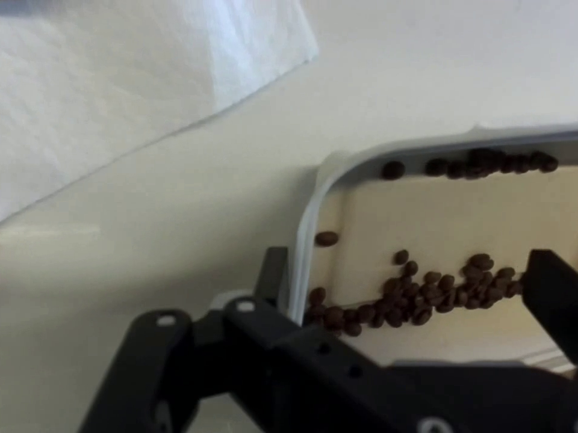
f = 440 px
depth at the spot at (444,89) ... 20cm
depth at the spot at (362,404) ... 7cm
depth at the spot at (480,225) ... 22cm
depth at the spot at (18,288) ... 18cm
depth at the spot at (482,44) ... 20cm
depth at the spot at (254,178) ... 19cm
